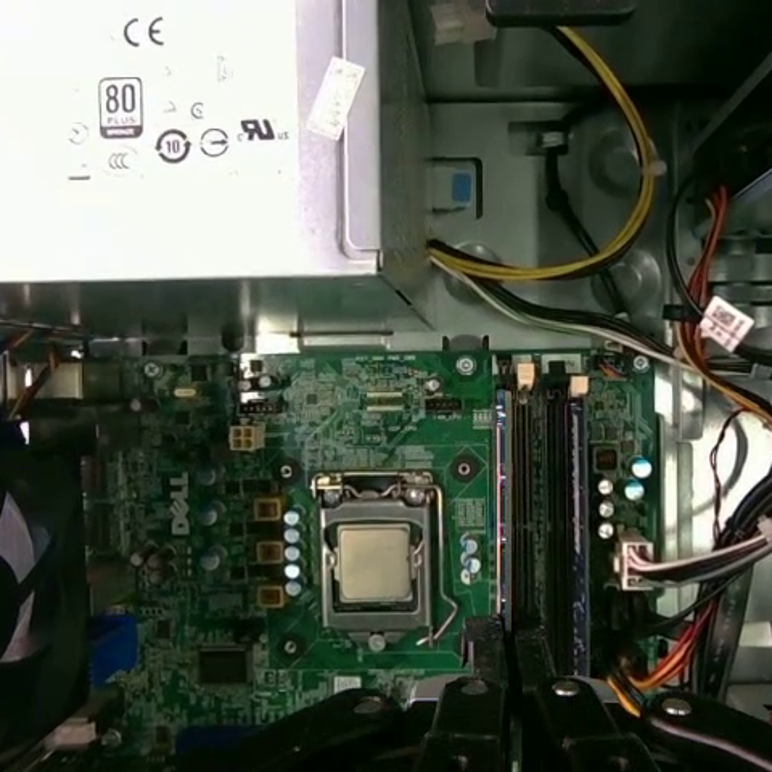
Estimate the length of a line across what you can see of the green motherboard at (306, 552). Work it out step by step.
Actual span: about 19.9 cm
Edges: (129, 558), (609, 544)
Apparent span = sqrt((609 - 129)^2 + (558 - 544)^2) = 480 px
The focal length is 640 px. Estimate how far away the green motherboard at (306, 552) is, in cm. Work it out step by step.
Depth = focal length * actual span / apparent span = 640 * 19.9 / 480 = 26.5 cm
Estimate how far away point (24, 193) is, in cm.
12.6
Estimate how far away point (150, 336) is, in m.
0.275
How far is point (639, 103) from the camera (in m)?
0.267
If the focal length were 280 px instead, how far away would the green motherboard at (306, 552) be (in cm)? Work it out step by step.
Depth = focal length * actual span / apparent span = 280 * 19.9 / 480 = 11.6 cm
